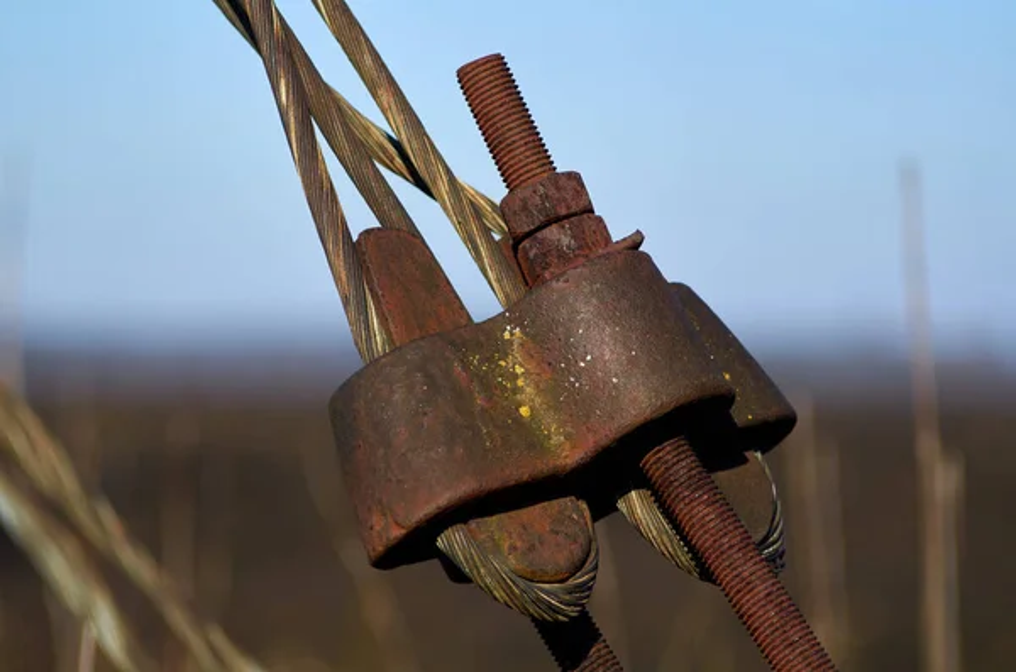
Q: What gripper opening do I need for the bolt thread @ (505, 121)? (Unit: inches) Spell it out.
A: one inch
